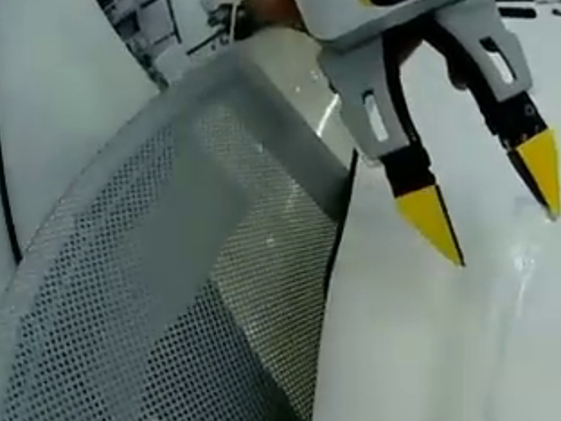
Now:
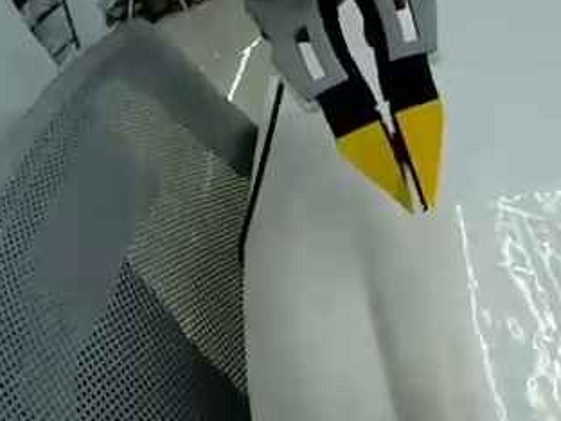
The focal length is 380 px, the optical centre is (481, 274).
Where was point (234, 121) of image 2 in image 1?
[328, 156]
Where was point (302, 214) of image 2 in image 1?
[385, 264]
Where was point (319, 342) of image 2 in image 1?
[383, 389]
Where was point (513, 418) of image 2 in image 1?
out of view
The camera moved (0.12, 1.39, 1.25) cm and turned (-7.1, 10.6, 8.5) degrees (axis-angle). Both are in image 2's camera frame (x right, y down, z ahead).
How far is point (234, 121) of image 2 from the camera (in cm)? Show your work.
In image 1: (328, 156)
Lens distortion: too large to triangulate
Depth ≈ 26.2 cm
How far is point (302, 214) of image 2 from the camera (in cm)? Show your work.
In image 1: (385, 264)
Lens distortion: too large to triangulate
Depth ≈ 22.0 cm
